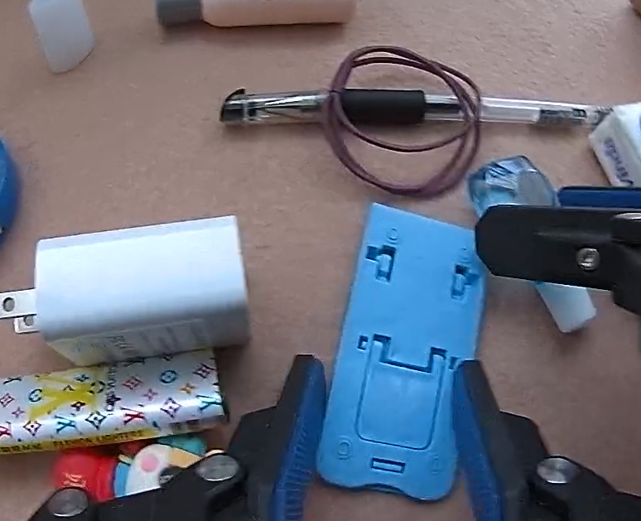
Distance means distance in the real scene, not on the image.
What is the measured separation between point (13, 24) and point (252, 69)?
108 millimetres

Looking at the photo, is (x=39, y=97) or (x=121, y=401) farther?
(x=39, y=97)

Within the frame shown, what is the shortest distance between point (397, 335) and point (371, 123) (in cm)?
7.2

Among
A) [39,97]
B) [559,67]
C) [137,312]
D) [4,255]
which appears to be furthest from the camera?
[559,67]

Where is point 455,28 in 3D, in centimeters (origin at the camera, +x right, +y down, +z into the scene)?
(5.2, -9.4, 18.5)

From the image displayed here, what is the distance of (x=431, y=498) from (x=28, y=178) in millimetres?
151

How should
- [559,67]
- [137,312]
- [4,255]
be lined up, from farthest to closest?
[559,67] → [4,255] → [137,312]

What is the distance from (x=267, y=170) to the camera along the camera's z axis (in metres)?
0.152

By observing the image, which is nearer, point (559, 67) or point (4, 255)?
point (4, 255)

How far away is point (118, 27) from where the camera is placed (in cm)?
16.7

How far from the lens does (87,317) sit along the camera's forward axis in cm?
9.7

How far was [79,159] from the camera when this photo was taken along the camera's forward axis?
147mm

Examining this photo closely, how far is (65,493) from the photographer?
7.3 centimetres

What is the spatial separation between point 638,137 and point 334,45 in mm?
113

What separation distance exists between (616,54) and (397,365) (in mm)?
184

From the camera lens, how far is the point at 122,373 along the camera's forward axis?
4.55 inches

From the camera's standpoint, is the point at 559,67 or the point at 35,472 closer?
the point at 35,472

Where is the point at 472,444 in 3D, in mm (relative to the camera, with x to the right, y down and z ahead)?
(29, 37, 94)

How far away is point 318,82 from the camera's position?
16.6cm

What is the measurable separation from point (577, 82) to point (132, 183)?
175mm

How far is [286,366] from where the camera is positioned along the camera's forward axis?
13.2cm

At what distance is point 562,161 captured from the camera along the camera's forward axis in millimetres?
167

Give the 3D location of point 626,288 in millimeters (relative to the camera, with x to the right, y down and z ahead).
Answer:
(60, 6, 87)
